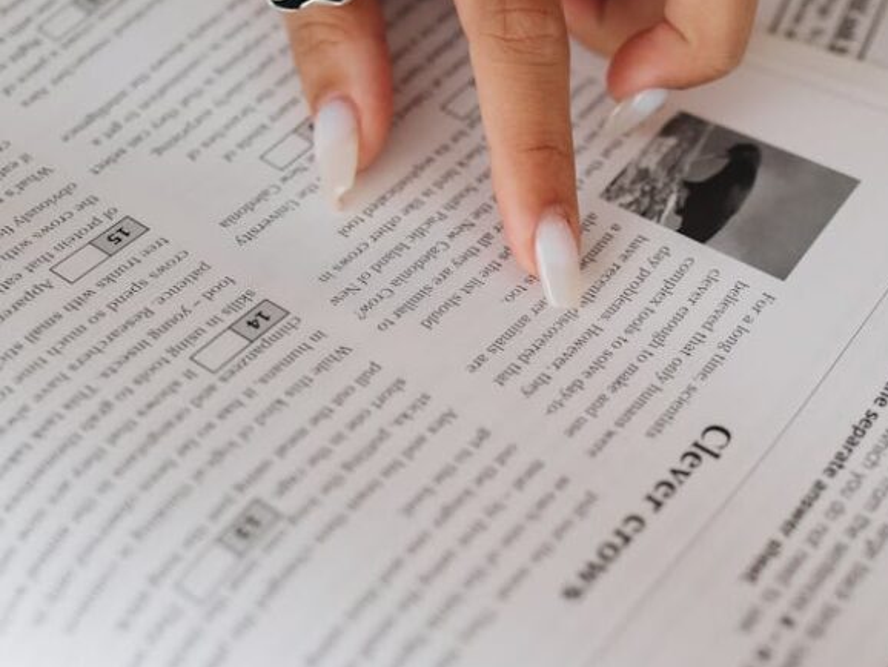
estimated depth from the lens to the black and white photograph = 0.372 meters
